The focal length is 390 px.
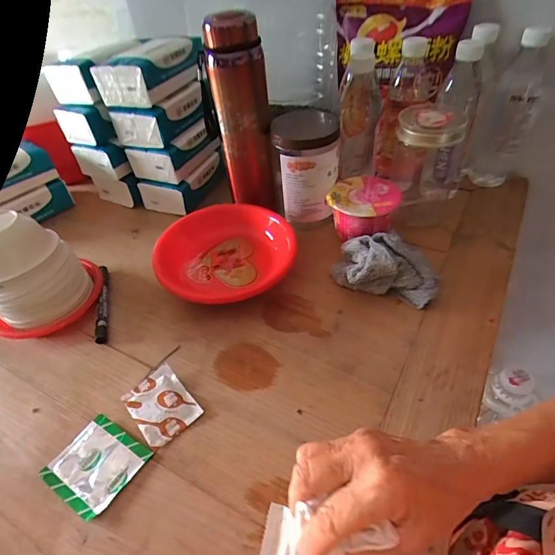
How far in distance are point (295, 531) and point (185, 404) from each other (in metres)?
0.198

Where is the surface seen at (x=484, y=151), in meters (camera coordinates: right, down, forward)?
(0.341, -0.208, 0.640)

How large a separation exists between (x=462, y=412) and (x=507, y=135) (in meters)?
0.454

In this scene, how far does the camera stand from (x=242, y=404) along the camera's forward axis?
41.4 centimetres

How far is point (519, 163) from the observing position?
2.215 feet

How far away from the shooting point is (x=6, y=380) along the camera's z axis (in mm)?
458

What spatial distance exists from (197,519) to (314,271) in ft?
1.072

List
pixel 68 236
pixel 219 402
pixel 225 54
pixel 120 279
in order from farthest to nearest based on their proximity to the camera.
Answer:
pixel 68 236
pixel 120 279
pixel 225 54
pixel 219 402

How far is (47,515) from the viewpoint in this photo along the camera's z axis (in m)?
0.352

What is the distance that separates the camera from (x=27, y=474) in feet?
1.243

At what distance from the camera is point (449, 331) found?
45.8 centimetres

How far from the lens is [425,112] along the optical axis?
0.519 meters

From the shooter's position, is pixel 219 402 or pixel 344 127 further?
pixel 344 127

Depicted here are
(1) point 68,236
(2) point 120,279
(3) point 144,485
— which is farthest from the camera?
(1) point 68,236

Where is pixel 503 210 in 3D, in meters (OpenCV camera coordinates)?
(0.362, -0.108, 0.620)

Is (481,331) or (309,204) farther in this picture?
(309,204)

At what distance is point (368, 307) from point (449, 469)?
267mm

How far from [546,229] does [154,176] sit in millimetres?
790

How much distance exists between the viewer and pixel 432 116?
0.509 m

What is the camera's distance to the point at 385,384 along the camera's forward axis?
16.54 inches

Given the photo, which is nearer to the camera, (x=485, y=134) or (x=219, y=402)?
(x=219, y=402)

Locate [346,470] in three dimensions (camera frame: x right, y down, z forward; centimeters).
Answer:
(4.3, 12.1, 24.3)

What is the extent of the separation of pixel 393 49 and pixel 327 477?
0.595m
